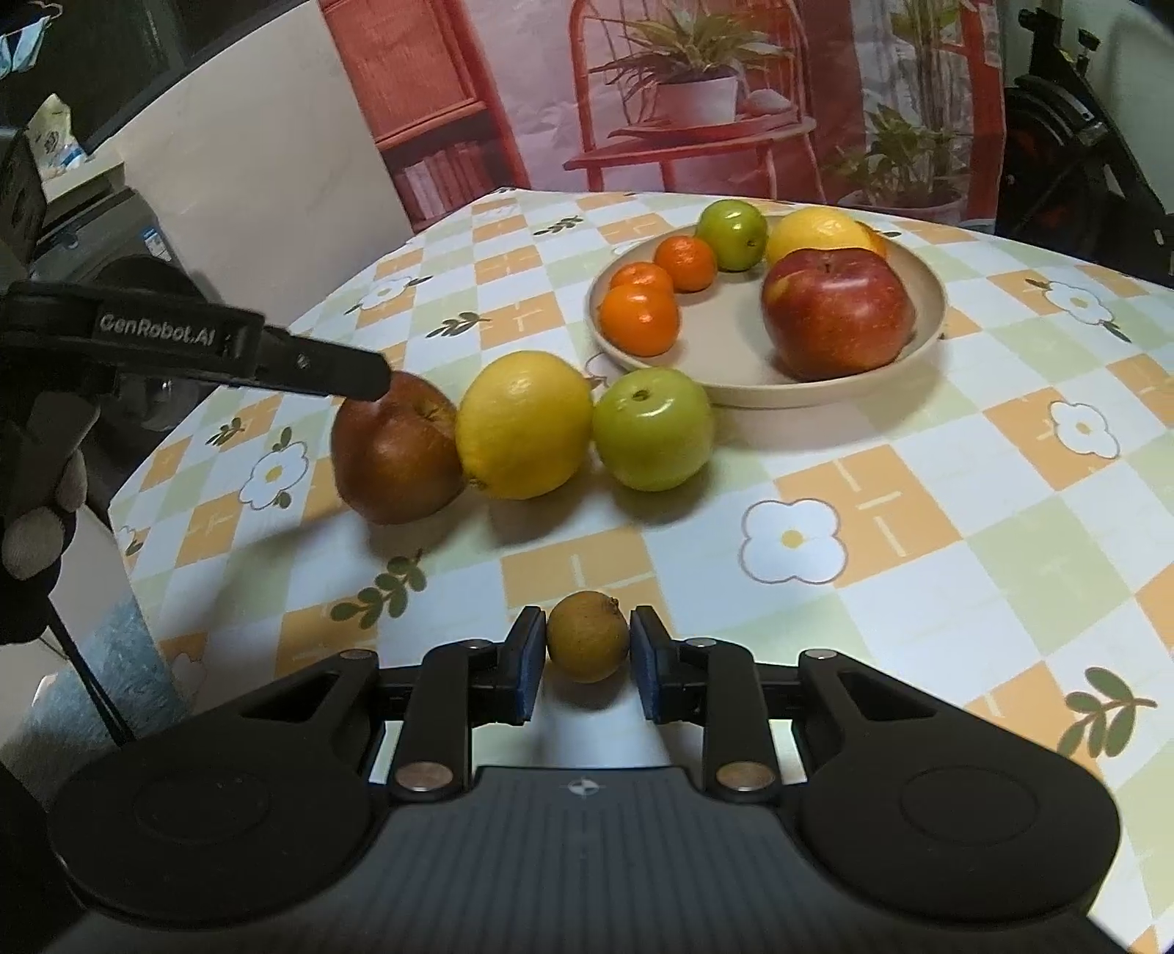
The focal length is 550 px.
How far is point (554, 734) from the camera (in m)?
0.160
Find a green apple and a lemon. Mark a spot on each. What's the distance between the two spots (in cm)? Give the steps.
Green apple: at (654, 419), depth ≈ 19.3 cm
Lemon: at (523, 419), depth ≈ 20.0 cm
Gap across the image ≈ 4.7 cm
Depth gap = 20.0 − 19.3 = 0.7 cm
Straight-line distance = √(gap across the image² + depth gap²) = √(4.7² + 0.7²) = 4.8 cm
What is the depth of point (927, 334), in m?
0.217
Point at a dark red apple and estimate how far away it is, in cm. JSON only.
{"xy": [837, 310], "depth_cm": 18.8}
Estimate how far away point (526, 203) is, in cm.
55.8
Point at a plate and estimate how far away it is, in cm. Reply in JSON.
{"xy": [723, 349], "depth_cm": 26.8}
